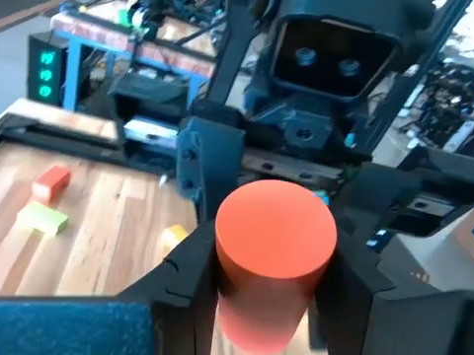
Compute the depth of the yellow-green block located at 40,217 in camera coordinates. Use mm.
It's 478 mm away.
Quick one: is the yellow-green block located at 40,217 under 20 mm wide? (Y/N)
N
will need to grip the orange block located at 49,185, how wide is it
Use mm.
Looks like 39 mm.
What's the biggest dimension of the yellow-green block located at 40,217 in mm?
It measures roughly 68 mm.
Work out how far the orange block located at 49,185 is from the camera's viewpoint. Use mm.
Looks like 518 mm.
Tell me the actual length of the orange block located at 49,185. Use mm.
69 mm, roughly.
